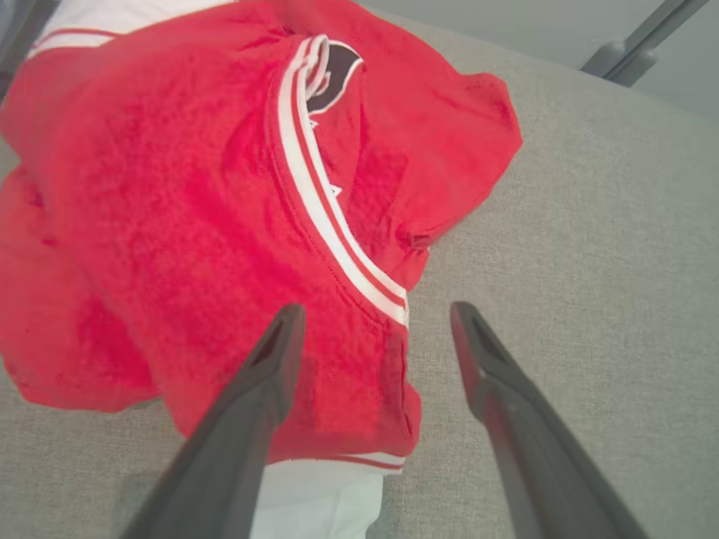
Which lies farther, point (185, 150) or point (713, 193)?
point (713, 193)

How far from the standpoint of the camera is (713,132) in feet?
1.15

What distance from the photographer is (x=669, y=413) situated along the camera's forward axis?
0.778 feet

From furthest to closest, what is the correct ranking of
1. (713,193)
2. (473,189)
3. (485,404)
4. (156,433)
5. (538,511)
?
(713,193) → (473,189) → (156,433) → (485,404) → (538,511)

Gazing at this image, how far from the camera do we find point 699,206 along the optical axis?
0.30 metres

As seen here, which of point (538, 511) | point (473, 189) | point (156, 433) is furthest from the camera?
point (473, 189)

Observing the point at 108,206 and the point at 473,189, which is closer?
the point at 108,206

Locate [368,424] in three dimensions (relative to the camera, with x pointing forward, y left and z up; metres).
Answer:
(0.156, -0.004, -0.065)

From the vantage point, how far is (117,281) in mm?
133

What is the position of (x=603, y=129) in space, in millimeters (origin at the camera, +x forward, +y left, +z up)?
(304, -213, 123)

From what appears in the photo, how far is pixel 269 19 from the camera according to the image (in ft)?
0.65

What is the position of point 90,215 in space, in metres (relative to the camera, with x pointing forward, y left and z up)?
(0.132, 0.093, 0.019)

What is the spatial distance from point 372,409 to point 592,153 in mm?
276

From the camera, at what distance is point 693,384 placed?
0.24 m

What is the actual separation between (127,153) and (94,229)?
0.03 meters

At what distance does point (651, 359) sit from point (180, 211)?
30.2 cm

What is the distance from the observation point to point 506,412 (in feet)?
0.23

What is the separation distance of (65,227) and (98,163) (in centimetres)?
2.8

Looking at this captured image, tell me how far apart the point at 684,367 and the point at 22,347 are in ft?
1.24

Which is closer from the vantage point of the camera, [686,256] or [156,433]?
[156,433]

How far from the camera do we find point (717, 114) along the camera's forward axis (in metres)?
0.63

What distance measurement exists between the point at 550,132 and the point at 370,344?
24.4 cm

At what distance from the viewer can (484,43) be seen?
31.8cm
